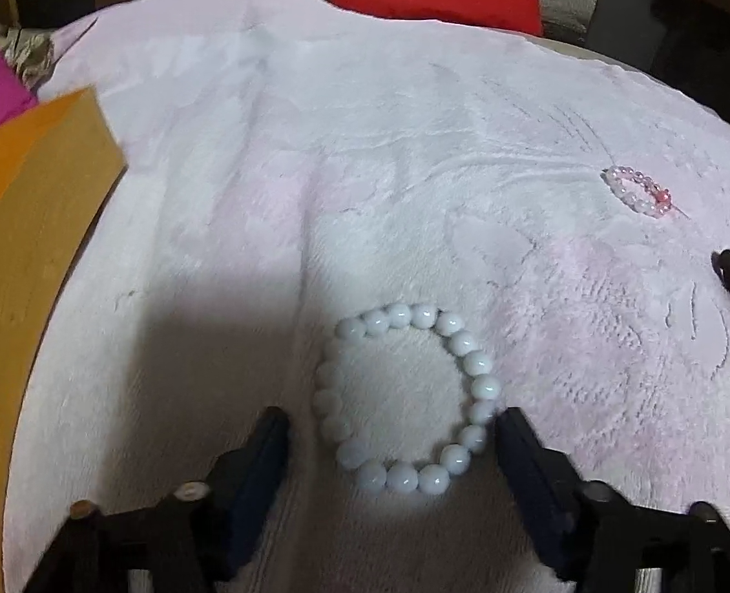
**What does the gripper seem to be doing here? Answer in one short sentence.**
It seems to be reaching for a bracelet of white beads, or to have just put it down.

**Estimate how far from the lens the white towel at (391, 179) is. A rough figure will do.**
Approximately 8 inches.

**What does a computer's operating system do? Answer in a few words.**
Manages hardware and runs programs

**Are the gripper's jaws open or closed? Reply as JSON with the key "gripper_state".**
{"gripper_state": "open"}

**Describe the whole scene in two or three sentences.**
A loop of shiny white beads lies on a pale, slightly wrinkled cloth, with two dark gripper fingers at the bottom of the view. A smaller loop of pink and white beads lies farther back on the right. A yellow-brown object stands at the left edge, and something bright red is at the top.

